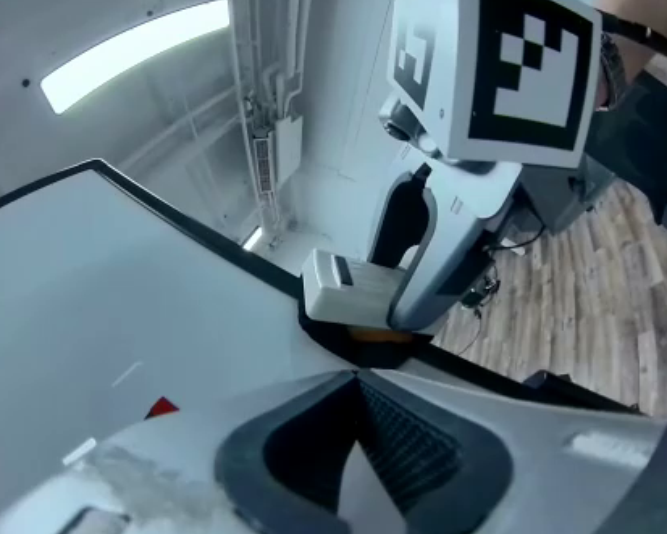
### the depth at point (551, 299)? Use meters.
1.352 m

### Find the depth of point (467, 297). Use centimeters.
237.8 cm

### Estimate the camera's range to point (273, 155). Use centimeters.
270.3 cm

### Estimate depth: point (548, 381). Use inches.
6.8 in

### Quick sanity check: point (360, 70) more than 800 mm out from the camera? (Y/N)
Y

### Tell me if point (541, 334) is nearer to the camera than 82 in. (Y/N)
Y

